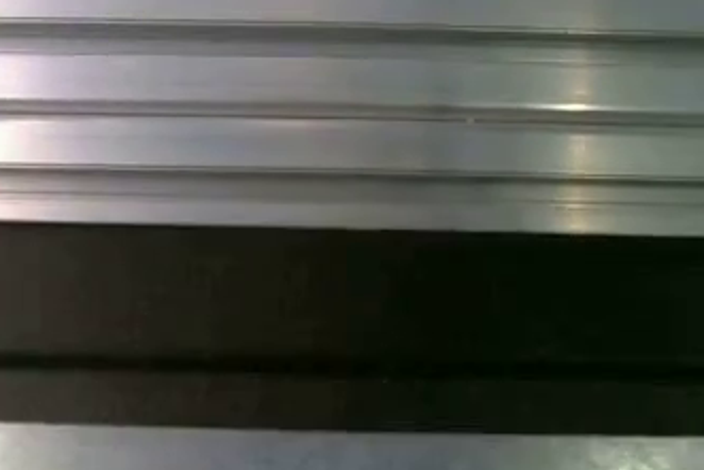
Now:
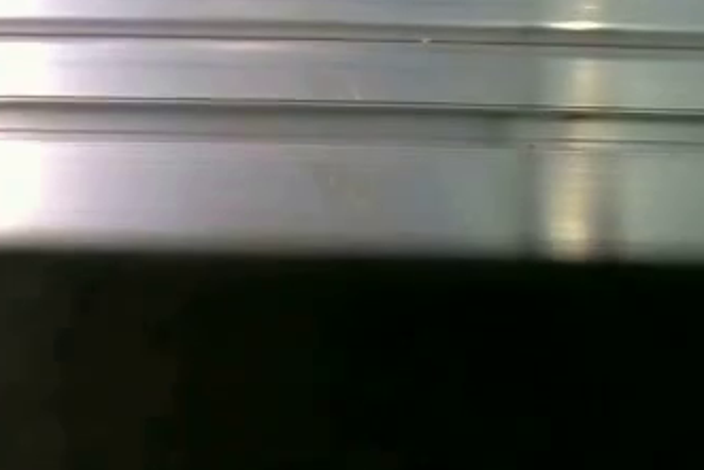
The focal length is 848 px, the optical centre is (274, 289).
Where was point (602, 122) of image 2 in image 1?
[620, 187]
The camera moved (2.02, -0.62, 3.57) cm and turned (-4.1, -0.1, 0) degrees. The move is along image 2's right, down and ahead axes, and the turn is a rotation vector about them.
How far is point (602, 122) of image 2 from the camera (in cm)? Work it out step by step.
Same point in image 1: (620, 187)
Lens distortion: small
With the camera's turn undone = (620, 187) rotated by (4.1, 0.1, 0) degrees = (626, 125)
Parallax in x = 626 − 602 = 24 px
Pixels from centre = 626 − 274 = 352 px
Depth = (focal length × move right − pixels from centre × move ahead) / parallax = (848 × 2.02 − 352 × 3.57) / 24 = (1712.96 − 1256.64) / 24 = 456.32 / 24 = 19.0 cm
